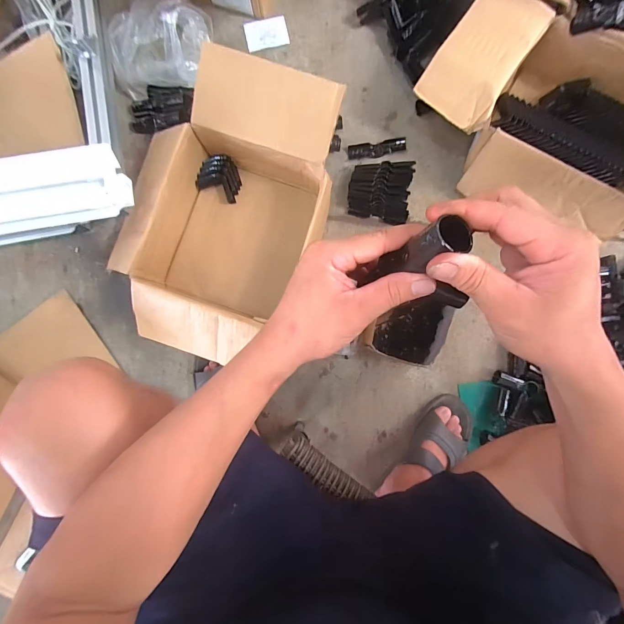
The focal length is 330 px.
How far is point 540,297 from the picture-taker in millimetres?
211

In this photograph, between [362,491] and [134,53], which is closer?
[362,491]

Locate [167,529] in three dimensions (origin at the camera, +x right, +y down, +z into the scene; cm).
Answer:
(-10.9, 16.4, 25.2)

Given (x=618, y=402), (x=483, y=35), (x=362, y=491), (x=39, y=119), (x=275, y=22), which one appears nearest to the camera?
(x=618, y=402)

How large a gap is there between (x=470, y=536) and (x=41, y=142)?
1.052 meters

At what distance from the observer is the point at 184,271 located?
735mm

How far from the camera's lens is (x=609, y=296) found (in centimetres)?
67.9

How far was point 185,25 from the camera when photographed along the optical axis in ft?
2.263

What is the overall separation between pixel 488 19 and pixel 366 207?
0.406 meters

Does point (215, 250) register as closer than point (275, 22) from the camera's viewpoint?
Yes

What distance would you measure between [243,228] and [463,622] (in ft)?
2.322

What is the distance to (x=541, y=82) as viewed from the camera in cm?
74.2

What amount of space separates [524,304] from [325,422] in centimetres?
56.6

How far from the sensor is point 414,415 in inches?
27.84

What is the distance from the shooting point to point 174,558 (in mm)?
272

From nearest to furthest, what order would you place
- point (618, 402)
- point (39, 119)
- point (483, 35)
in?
point (618, 402), point (483, 35), point (39, 119)

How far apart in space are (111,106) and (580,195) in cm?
90.4

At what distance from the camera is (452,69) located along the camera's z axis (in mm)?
647

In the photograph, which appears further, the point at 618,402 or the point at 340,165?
the point at 340,165

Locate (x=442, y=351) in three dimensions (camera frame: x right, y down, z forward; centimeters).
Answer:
(27.9, 8.5, 71.2)

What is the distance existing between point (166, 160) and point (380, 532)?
0.717 meters

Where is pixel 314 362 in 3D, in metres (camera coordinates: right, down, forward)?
(0.005, 0.110, 0.717)

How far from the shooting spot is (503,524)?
1.202 ft
